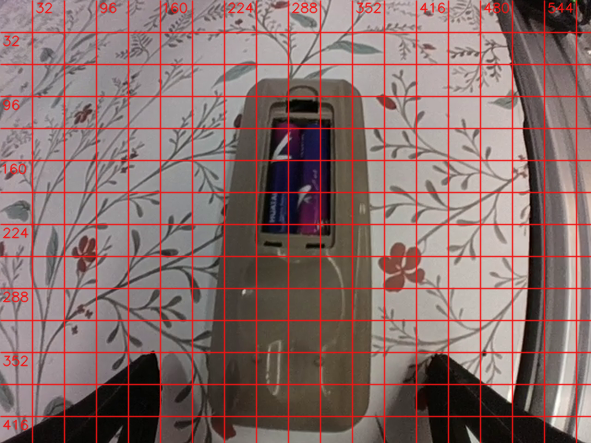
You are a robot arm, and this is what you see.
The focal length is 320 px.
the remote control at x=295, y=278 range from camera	9.0 cm
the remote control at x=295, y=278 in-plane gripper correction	right 0.0 cm and up 3.3 cm
